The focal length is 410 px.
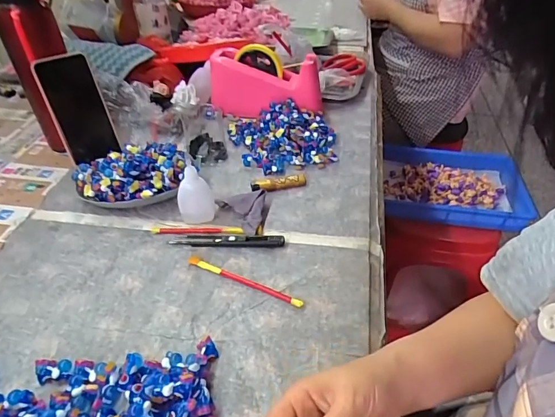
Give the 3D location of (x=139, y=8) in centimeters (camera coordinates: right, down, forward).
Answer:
(-30.6, -44.4, 90.7)

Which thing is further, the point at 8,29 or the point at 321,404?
the point at 8,29

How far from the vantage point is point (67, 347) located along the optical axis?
40.6 cm

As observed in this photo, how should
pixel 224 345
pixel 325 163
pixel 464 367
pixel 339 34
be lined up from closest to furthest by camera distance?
pixel 464 367, pixel 224 345, pixel 325 163, pixel 339 34

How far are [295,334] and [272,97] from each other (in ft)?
1.614

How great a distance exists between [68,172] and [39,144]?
0.125 metres

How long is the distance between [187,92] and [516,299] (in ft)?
2.045

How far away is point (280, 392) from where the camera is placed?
1.184 feet

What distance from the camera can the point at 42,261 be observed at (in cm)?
49.5

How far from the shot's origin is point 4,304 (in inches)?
17.65

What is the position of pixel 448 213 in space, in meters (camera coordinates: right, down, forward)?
(0.391, 0.012, 0.924)

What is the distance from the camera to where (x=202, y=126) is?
2.466 ft

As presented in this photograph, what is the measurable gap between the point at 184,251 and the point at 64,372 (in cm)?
18.1

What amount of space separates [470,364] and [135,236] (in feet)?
1.323

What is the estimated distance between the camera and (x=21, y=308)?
0.445m

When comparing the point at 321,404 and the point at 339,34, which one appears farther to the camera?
the point at 339,34

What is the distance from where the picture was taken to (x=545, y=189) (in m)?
1.910

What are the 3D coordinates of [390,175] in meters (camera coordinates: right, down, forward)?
(0.303, -0.089, 1.087)

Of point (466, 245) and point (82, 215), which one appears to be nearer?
point (82, 215)

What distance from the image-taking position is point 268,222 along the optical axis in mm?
536

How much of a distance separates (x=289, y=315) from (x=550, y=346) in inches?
9.39

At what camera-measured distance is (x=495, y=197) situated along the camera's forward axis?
1.025 metres

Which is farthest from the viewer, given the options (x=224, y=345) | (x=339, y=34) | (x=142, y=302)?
(x=339, y=34)
